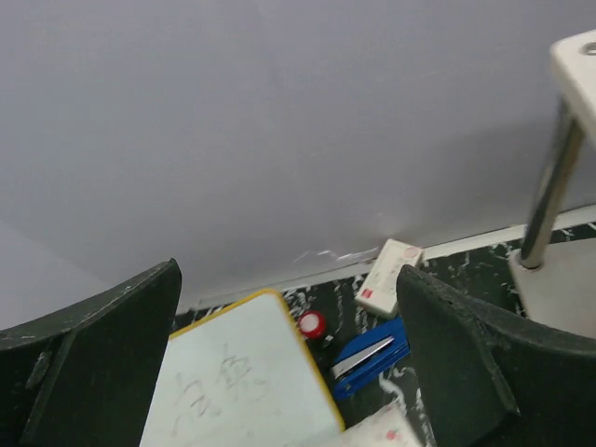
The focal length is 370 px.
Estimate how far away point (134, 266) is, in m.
0.58
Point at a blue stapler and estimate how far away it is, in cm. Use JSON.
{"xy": [372, 352], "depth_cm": 48.5}
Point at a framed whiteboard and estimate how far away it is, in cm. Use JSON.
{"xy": [242, 382], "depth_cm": 45.9}
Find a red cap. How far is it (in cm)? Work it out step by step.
Pixel: (312, 324)
Edges: (312, 311), (312, 339)
Span in pixels = 339 - 311 = 28 px
Physical span ~ 3.9 cm
Distance from the camera = focal length * physical span / span in pixels = 370 * 3.9 / 28 = 51.5 cm
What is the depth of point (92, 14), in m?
0.29
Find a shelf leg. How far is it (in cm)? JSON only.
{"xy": [549, 186], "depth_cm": 33.5}
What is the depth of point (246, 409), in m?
0.46
